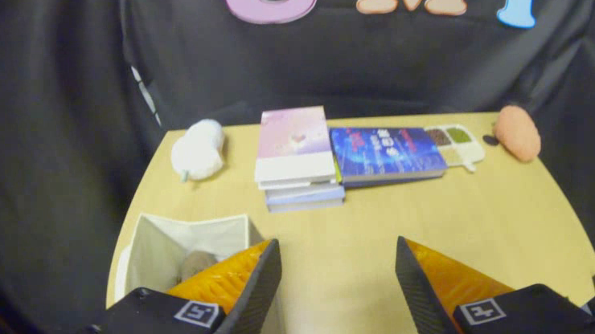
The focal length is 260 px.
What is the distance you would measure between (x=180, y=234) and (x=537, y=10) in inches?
50.53

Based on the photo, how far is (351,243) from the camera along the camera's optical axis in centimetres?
47.7

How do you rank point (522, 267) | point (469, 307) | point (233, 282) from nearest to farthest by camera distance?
point (469, 307) → point (233, 282) → point (522, 267)

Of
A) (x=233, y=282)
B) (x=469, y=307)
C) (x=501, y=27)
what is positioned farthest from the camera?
(x=501, y=27)

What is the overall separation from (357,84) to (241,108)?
410 mm

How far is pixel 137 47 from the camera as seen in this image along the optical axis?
0.69m

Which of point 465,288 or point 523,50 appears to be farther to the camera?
point 523,50

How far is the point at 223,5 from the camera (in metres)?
0.61

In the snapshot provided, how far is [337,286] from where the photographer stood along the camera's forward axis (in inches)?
16.27

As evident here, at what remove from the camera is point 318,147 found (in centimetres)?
56.5

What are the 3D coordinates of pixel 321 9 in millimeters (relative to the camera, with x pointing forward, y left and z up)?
(620, -46, 510)

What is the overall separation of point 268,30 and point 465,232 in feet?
2.60

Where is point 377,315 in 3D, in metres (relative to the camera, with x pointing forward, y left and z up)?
(0.358, -0.117, -0.288)

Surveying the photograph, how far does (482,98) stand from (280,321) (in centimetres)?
102.0

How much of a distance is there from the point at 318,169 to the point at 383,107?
0.51 meters

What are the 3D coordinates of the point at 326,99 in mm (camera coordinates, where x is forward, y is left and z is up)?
(862, -92, 260)

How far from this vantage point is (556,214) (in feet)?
1.36

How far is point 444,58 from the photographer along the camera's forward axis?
0.70 m

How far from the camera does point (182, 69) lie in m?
0.78

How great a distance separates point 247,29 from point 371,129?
50.0 cm

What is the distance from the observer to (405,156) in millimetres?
572

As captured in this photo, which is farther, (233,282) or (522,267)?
(522,267)
